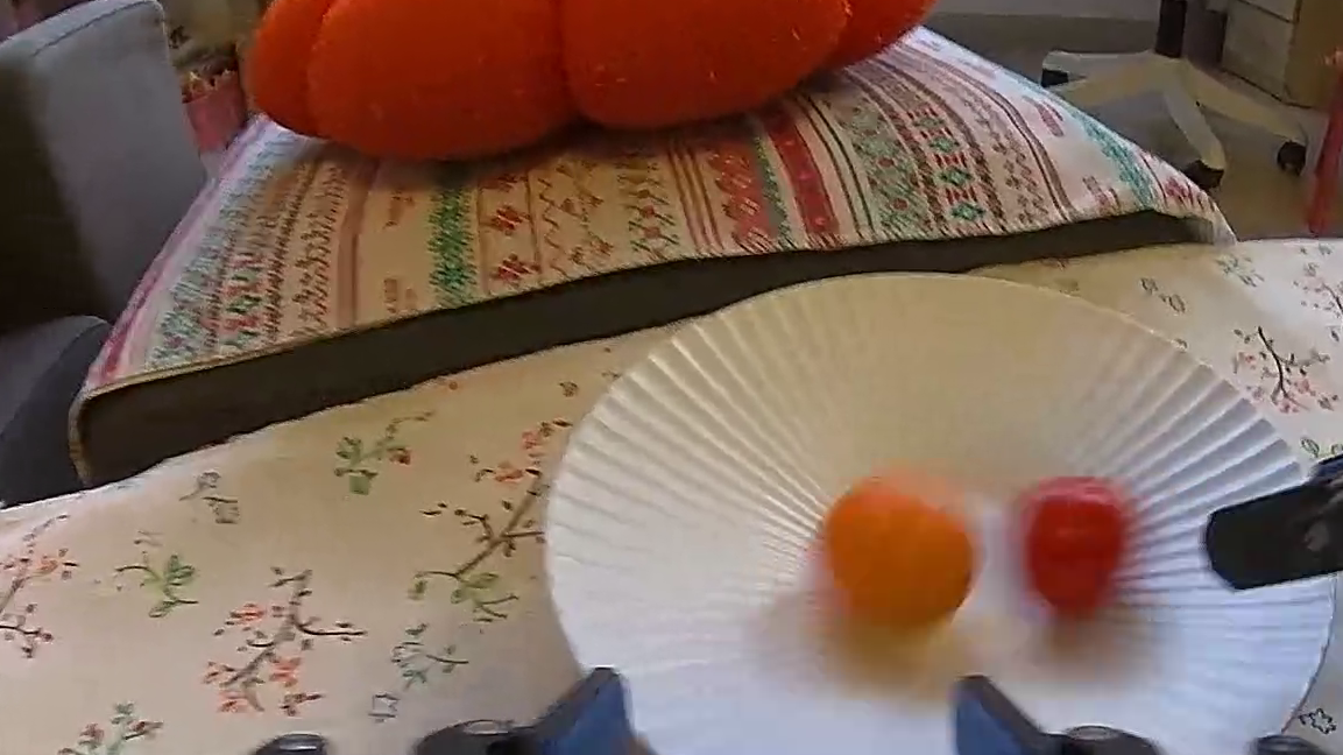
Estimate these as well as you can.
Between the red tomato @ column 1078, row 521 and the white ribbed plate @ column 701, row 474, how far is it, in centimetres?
11 centimetres

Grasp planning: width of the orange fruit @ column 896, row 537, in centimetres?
4 centimetres

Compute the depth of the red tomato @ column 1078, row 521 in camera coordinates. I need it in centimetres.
21 centimetres

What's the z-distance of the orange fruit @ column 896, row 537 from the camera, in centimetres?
21 centimetres

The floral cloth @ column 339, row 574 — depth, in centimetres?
25 centimetres

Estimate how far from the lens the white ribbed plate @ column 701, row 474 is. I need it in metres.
0.25 metres

